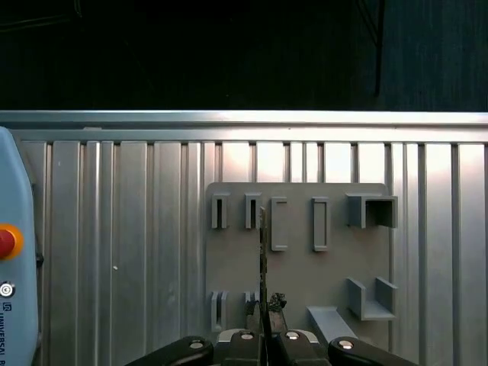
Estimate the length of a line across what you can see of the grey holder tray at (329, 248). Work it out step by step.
Actual size ≈ 20.7 cm
Opposite edges: (207, 263), (388, 265)
Size in the image = √((388 - 207)² + (265 - 263)²) = 181 px
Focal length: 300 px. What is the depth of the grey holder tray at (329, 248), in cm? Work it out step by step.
Distance = focal length × actual size / size in the image = 300 × 20.7 / 181 = 34.3 cm
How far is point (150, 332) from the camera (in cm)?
34.6
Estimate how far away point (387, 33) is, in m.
1.181
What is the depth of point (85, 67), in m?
1.156
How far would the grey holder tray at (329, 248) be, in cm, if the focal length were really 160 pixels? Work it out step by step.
Distance = focal length × actual size / size in the image = 160 × 20.7 / 181 = 18.3 cm
